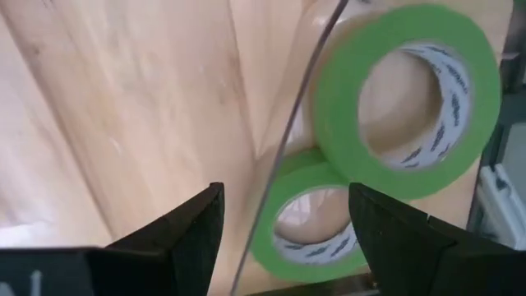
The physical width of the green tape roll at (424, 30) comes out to 0.12 metres.
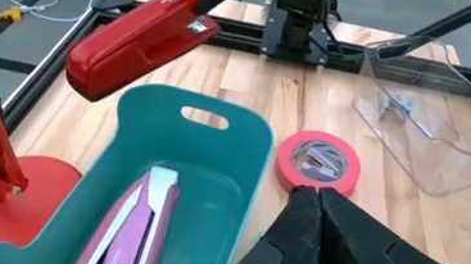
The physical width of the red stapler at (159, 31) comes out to 0.06 metres.
